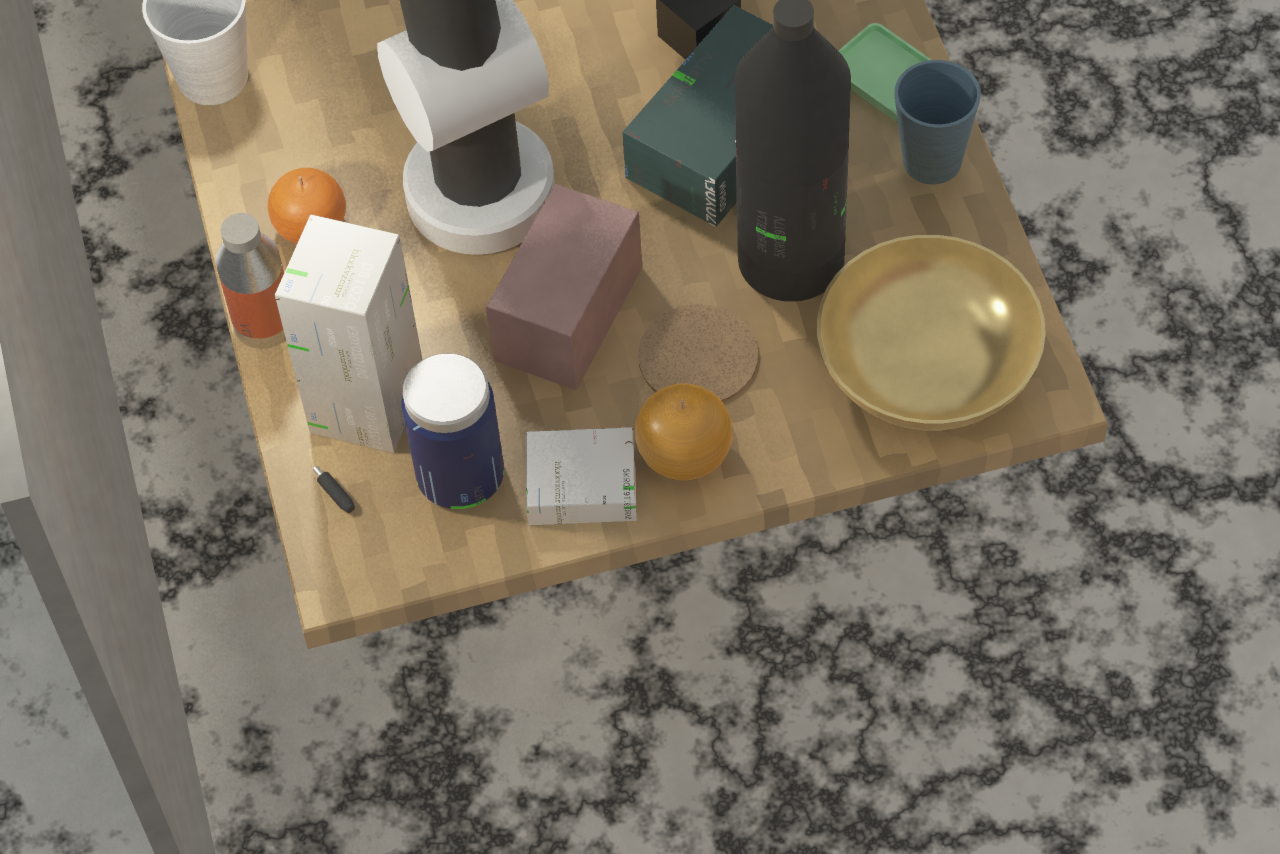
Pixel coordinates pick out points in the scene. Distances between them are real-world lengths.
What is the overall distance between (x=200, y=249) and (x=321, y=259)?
1.146 metres

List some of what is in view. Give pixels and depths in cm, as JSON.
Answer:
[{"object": "box", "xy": [580, 476], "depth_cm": 225.9}, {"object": "plug", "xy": [334, 490], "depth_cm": 228.1}]

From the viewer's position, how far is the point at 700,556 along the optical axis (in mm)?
3052

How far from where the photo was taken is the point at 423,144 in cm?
230.8

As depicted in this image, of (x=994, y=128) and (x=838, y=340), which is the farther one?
(x=994, y=128)

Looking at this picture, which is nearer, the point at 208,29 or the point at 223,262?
the point at 223,262

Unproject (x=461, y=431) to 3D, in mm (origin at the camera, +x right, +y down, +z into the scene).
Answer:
(-134, 3, 2189)

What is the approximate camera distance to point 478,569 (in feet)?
7.387

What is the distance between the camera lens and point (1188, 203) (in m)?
3.270

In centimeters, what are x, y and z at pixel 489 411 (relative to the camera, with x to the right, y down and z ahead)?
(-11.4, -1.2, 220.0)

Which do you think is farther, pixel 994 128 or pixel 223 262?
pixel 994 128

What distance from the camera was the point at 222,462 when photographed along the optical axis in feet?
10.291

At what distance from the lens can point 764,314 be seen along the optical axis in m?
2.368

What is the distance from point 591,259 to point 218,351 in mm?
1003

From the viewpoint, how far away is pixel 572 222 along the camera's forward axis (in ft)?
7.636

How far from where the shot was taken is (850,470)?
228.6 centimetres

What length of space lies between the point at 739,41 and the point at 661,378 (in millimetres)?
310

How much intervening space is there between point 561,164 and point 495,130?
14.5cm
